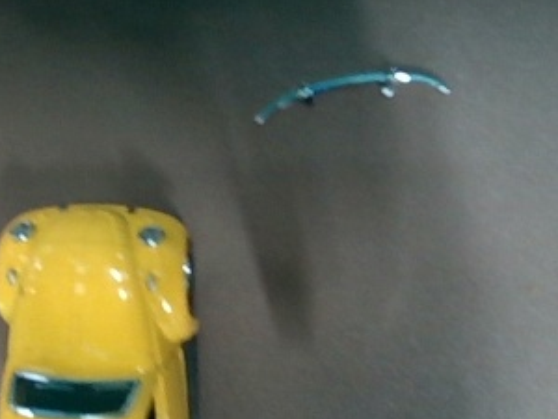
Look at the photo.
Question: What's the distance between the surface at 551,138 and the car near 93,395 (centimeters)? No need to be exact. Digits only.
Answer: 12

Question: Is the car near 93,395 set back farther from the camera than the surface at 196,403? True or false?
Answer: false

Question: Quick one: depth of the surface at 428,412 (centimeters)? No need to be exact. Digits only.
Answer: 19

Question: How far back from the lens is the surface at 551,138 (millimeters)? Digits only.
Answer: 170

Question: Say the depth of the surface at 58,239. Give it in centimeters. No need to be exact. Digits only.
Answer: 17

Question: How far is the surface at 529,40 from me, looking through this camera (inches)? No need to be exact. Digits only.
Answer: 7

